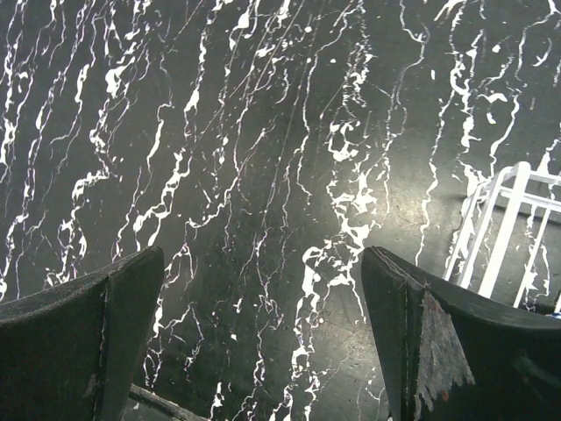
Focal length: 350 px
Pick the farther one: point (87, 245) or point (217, 321).
a. point (87, 245) b. point (217, 321)

a. point (87, 245)

I'd like to know the distance between point (217, 321) and point (38, 175).
a. 675 mm b. 328 mm

b. 328 mm

I want the depth gap: how far behind point (357, 187) is point (139, 153)?
a. 76 mm b. 365 mm c. 167 mm d. 799 mm

a. 76 mm

camera distance: point (38, 175) less than point (217, 73)?
a. Yes b. No

b. No

How far away does point (344, 392) sit from the point where this was shot?
a. 337 mm b. 190 mm c. 600 mm d. 107 mm

a. 337 mm

distance from point (357, 187) to point (87, 245)?
a. 343 mm b. 210 mm

a. 343 mm

